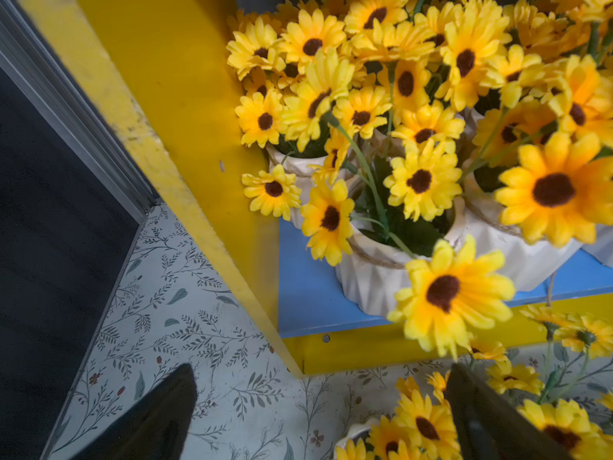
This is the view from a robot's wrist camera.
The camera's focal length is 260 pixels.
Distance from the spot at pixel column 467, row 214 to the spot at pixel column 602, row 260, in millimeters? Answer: Best guess: 142mm.
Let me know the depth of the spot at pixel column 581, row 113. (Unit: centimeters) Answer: I'd estimate 9.6cm.
